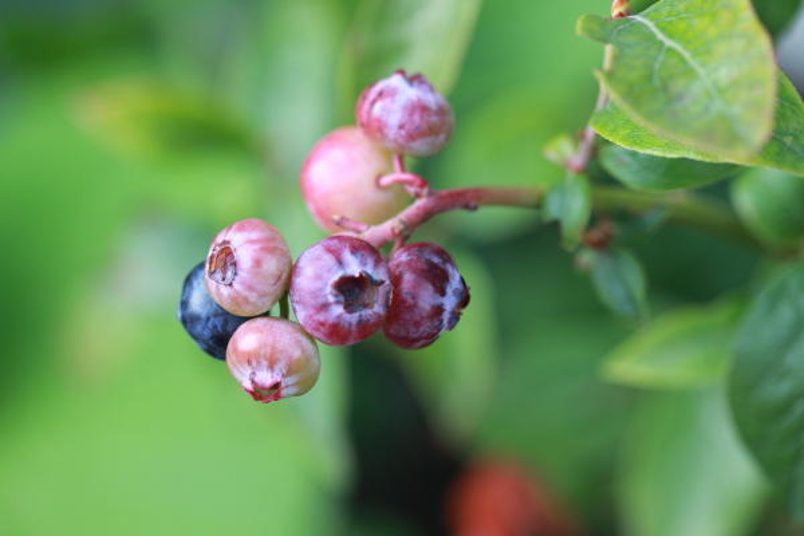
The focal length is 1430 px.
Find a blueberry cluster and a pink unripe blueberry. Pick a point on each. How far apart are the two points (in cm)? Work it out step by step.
Blueberry cluster: pixel (337, 261), depth ≈ 15.1 cm
Pink unripe blueberry: pixel (341, 290), depth ≈ 15.1 cm
Difference in the image plane ≈ 0.3 cm
Depth difference = 15.1 - 15.1 = 0.0 cm
Total distance = √(difference in the image plane² + depth difference²) = √(0.3² + 0.0²) = 0.3 cm
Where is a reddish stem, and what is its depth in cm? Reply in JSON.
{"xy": [446, 205], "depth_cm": 16.5}
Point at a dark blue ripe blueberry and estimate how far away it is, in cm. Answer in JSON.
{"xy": [205, 316], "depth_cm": 16.3}
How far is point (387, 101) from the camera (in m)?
0.170
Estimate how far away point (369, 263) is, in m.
0.151
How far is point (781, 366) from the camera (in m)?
0.188
